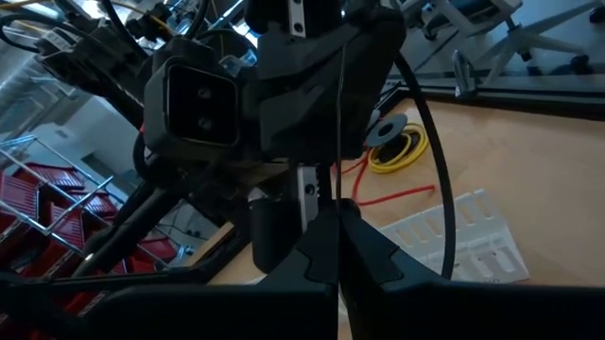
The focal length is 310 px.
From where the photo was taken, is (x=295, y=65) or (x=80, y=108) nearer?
(x=295, y=65)

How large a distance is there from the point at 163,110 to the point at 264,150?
6.0cm

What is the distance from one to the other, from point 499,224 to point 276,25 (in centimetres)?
21.7

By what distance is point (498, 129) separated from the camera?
0.33 meters

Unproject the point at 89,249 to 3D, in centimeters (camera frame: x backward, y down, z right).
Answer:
(-84.7, 22.4, -60.9)

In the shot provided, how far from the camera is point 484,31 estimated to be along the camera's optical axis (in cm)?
142.2

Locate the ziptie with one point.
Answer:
(339, 142)

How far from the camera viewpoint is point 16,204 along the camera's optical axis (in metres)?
1.78

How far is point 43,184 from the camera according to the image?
2115 millimetres

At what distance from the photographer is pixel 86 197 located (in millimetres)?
2382

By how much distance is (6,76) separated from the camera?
319.4 cm

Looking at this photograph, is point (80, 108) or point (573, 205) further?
point (80, 108)

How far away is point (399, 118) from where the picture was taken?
43.2 centimetres

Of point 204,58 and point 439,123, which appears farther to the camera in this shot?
point 439,123

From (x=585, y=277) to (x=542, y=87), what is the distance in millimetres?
192

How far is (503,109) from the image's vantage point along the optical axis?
1.122 feet

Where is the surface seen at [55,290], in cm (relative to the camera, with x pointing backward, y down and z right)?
(-51.1, 20.4, -42.6)

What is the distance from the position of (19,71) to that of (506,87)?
14.757 ft
